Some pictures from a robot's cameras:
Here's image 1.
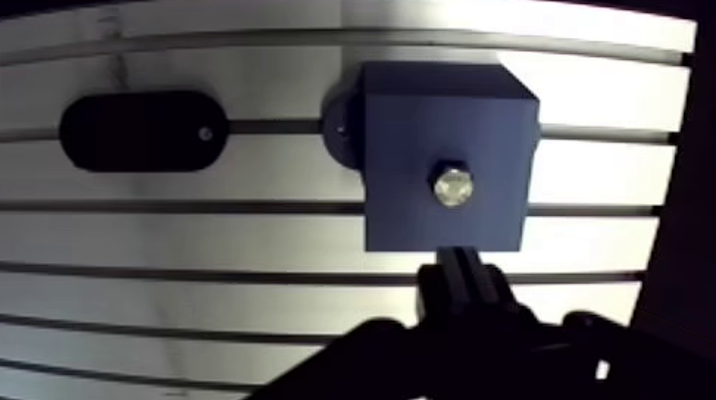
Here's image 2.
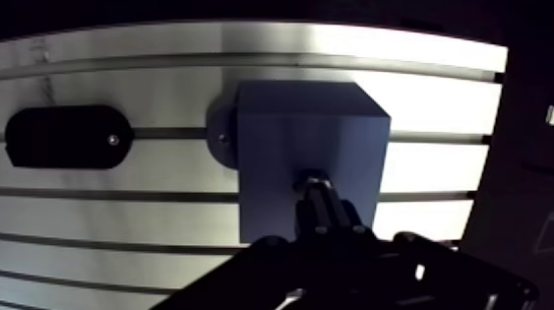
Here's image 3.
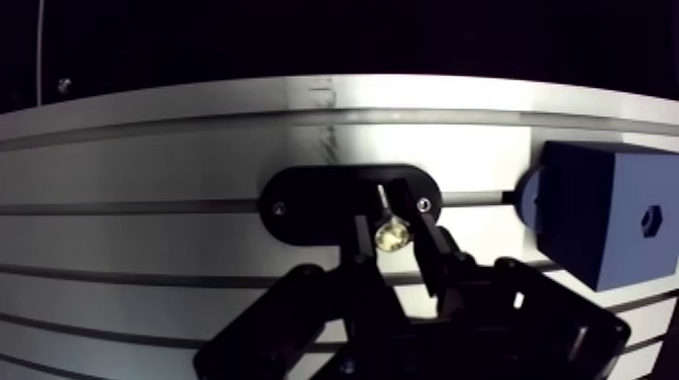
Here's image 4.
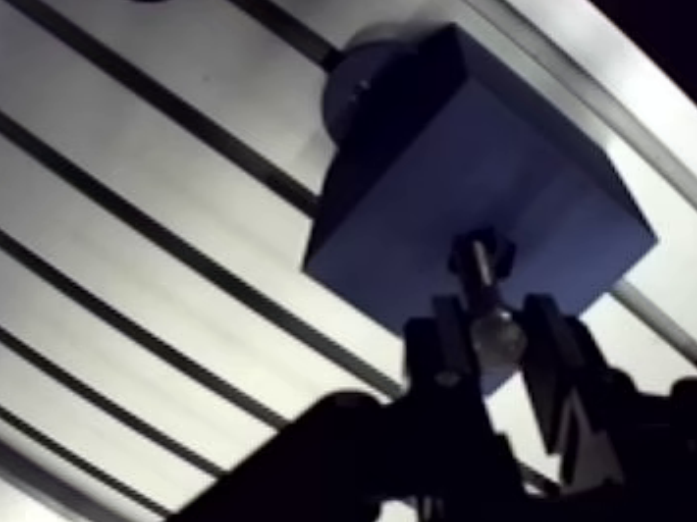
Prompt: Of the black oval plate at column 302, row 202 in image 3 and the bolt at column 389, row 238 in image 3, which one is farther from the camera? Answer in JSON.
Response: {"estimate": "black oval plate"}

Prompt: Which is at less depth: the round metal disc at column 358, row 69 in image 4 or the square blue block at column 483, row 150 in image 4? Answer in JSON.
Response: {"estimate": "square blue block"}

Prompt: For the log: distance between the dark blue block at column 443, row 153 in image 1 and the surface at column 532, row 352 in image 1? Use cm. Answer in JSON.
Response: {"estimate_cm": 13.7}

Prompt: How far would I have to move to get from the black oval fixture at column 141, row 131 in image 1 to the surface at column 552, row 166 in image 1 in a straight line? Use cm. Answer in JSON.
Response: {"estimate_cm": 23.6}

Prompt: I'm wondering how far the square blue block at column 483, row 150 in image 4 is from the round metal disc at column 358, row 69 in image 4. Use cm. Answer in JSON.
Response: {"estimate_cm": 7.0}

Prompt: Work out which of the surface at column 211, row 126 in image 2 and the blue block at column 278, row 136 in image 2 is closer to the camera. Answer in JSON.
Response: {"estimate": "blue block at column 278, row 136 in image 2"}

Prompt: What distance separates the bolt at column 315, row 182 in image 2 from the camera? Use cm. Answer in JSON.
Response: {"estimate_cm": 18.1}

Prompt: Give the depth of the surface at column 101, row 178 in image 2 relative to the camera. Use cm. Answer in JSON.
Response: {"estimate_cm": 25.8}

